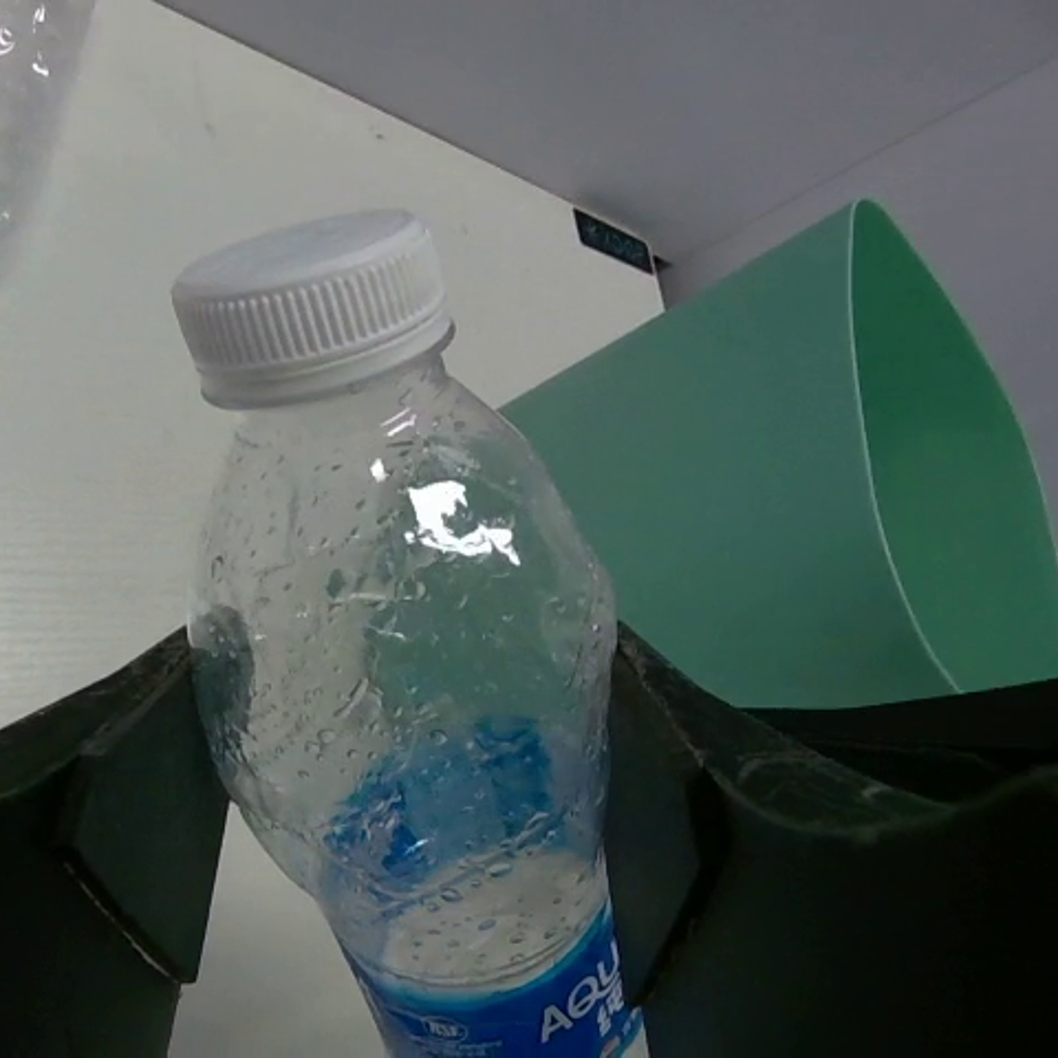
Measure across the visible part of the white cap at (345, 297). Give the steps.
True size ≈ 3.1 cm
Endpoints: (190, 349), (439, 266)
Apparent size = √((439 - 190)² + (349 - 266)²) = 262 px
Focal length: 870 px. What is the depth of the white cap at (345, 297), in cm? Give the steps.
Distance from the camera = focal length · true size / apparent size = 870 · 3.1 / 262 = 10.3 cm
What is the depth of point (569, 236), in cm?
68.3
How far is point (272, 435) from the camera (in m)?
0.11
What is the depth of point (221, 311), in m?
0.10
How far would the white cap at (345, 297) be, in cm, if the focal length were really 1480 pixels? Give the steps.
Distance from the camera = focal length · true size / apparent size = 1480 · 3.1 / 262 = 17.5 cm
